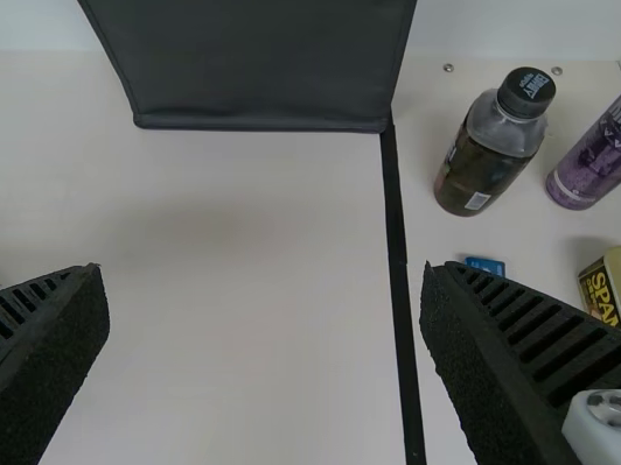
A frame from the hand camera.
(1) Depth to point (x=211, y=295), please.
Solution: Roughly 45.1 cm.
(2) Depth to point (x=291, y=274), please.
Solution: Roughly 46.5 cm.
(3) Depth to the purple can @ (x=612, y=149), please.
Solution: Roughly 42.8 cm.
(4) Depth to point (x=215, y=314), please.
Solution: Roughly 44.3 cm.
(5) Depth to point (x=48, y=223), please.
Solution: Roughly 48.0 cm.
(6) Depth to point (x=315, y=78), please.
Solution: Roughly 48.1 cm.
